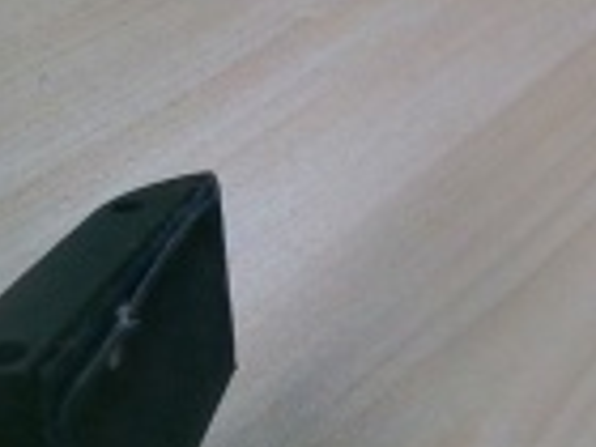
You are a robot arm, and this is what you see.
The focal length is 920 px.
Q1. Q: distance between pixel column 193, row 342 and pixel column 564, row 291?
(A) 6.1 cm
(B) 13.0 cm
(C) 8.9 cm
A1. (C) 8.9 cm

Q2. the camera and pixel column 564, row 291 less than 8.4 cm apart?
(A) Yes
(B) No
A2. (B) No

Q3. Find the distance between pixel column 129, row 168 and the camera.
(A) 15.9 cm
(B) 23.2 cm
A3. (A) 15.9 cm

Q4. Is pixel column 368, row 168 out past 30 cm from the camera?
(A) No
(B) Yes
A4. (A) No

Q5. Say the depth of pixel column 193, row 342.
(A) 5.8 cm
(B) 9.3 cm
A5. (B) 9.3 cm

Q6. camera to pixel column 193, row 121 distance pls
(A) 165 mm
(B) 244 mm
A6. (A) 165 mm

